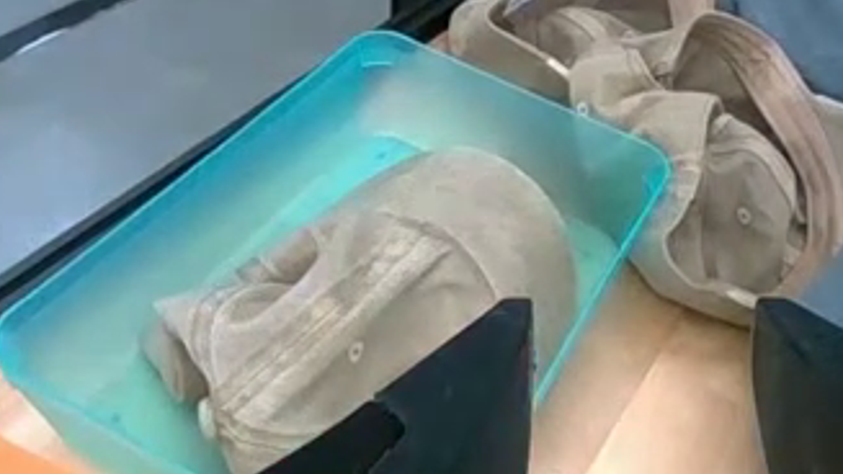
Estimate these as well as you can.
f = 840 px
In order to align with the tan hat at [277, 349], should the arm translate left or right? Left, that's it.
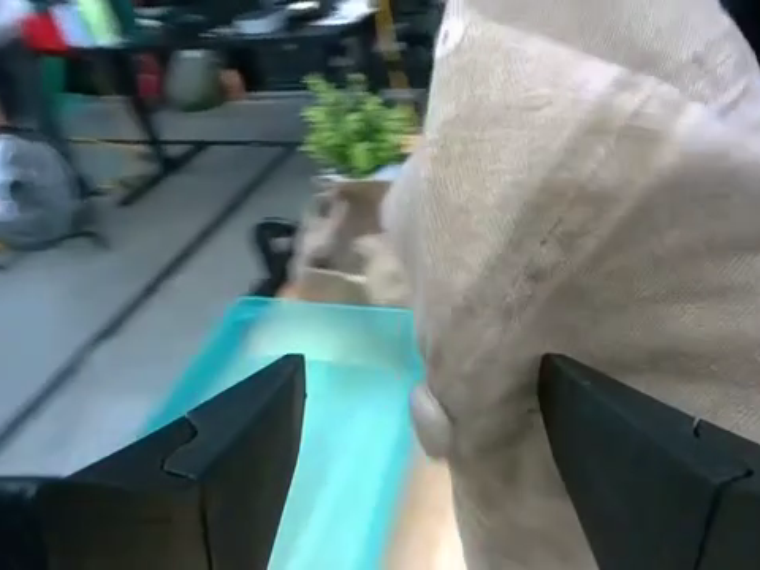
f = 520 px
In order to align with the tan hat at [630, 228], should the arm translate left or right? Right, that's it.
